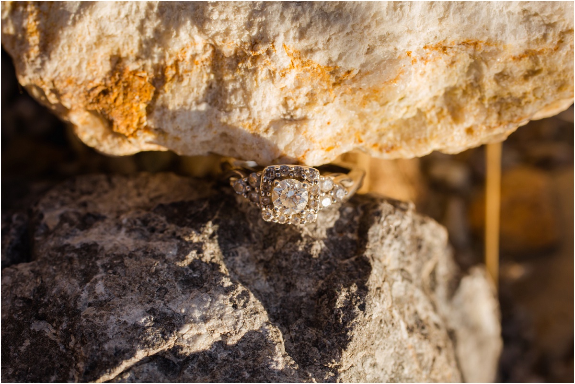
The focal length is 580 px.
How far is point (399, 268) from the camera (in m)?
0.094
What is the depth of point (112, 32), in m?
0.087
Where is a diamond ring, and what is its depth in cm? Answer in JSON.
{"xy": [293, 188], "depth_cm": 8.5}
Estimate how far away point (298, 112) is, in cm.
8.7
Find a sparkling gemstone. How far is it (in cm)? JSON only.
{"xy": [290, 196], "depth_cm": 8.5}
